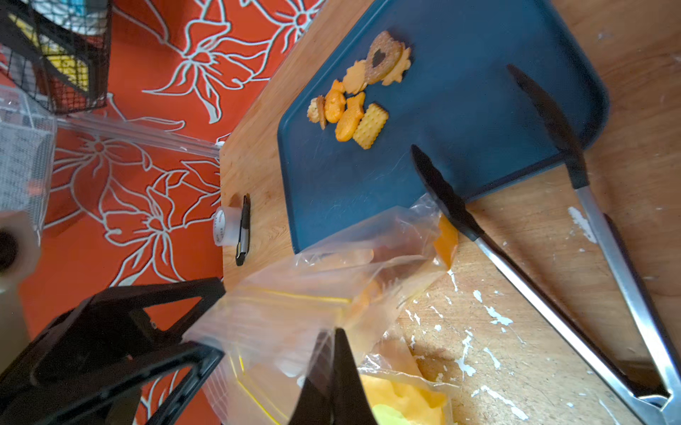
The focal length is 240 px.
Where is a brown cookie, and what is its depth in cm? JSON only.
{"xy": [384, 55], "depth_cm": 27.5}
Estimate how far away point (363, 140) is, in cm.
31.1
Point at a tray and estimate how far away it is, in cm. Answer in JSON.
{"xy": [459, 109], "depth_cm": 23.5}
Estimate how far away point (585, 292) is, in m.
0.17
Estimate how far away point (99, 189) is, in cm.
59.2
